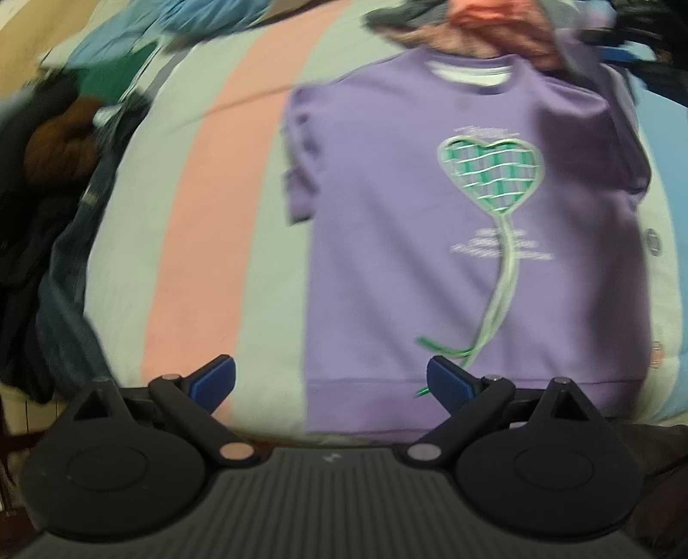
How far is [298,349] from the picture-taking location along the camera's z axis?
1.152 feet

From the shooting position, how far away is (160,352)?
39.4cm

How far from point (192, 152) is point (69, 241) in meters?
0.305

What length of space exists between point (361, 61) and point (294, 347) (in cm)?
47.3

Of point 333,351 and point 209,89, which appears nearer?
point 333,351

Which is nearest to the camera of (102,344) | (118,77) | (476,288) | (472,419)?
(472,419)

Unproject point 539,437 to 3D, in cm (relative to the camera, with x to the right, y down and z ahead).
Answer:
(4.9, 3.7, 5.6)

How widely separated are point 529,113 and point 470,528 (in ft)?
1.670

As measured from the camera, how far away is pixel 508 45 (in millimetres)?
352

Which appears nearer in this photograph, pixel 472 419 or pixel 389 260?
pixel 472 419

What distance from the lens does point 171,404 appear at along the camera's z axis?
0.076 metres

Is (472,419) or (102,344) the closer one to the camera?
(472,419)

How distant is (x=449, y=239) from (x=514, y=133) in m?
0.202

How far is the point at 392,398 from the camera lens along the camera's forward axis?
31.4 centimetres

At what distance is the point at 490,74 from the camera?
1.247 ft

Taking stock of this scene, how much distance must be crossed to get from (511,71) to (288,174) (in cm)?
41.2

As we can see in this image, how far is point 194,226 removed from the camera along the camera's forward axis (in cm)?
43.1

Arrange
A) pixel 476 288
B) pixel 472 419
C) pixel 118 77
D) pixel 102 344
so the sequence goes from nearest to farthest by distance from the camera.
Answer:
pixel 472 419
pixel 476 288
pixel 102 344
pixel 118 77

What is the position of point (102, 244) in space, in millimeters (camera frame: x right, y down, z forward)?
(-441, -72, 488)

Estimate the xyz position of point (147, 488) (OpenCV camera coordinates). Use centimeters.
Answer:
(-3.4, 3.8, 4.1)

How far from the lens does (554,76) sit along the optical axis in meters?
0.346

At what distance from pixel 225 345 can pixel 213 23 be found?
2.469ft

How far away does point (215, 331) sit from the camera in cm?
38.2
